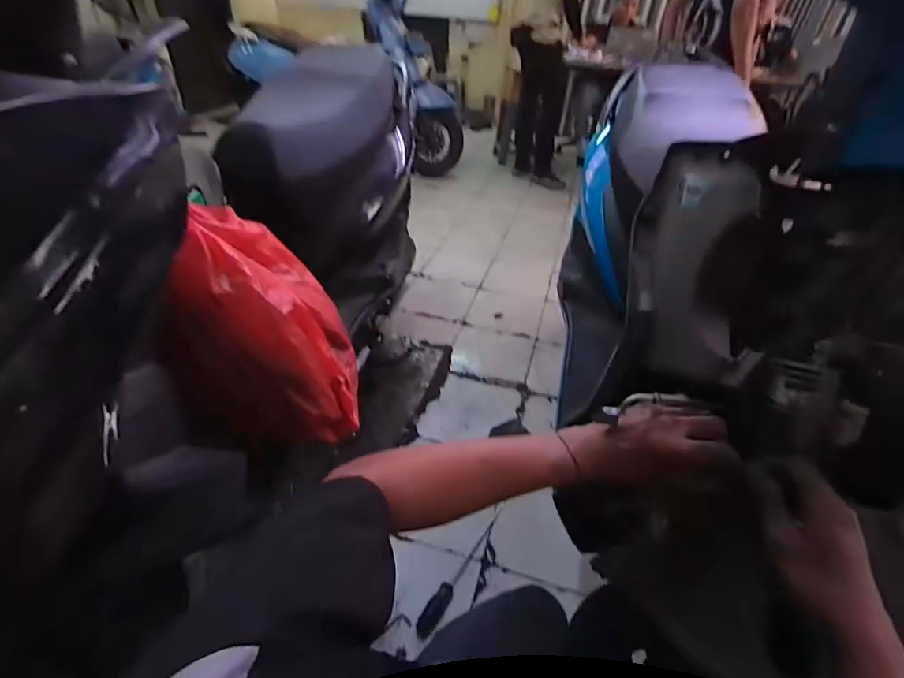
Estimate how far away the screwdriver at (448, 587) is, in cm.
99.1
